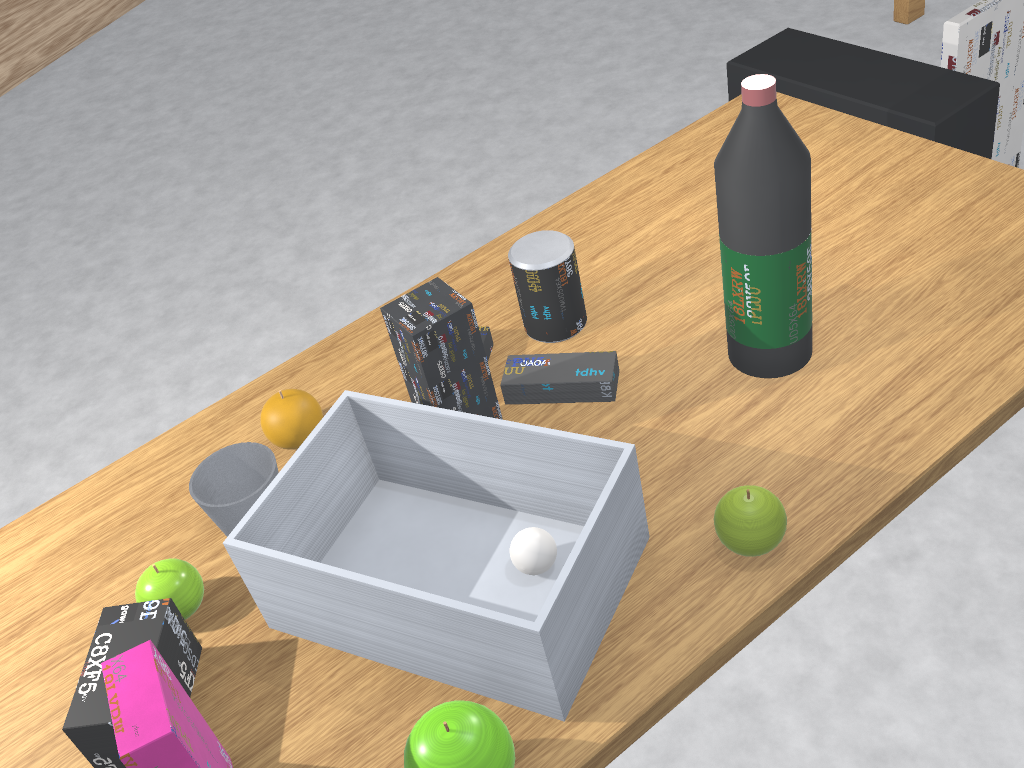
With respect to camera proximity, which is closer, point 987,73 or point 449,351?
point 449,351

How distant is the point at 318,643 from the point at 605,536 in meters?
0.287

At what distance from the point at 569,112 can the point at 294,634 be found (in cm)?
242.2

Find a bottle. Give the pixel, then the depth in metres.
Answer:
[765,236], 0.999 metres

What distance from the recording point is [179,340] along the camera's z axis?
2.613 metres

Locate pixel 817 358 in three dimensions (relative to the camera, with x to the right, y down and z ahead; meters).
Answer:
(0.321, -0.027, 1.122)

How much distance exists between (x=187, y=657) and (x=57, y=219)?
2641 mm

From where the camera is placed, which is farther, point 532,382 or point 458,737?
point 532,382

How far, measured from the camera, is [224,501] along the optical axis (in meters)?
1.083

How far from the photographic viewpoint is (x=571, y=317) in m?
1.205

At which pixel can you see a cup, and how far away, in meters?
[232, 482], 1.086 meters

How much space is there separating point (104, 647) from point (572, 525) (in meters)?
0.425

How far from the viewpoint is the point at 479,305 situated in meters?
1.308

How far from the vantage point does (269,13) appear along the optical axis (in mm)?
4270

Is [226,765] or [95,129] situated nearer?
[226,765]

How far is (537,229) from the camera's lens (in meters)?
1.414

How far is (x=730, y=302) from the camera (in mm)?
1080

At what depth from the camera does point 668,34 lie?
11.199 ft

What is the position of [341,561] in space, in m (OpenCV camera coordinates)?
(-0.164, 0.171, 1.027)
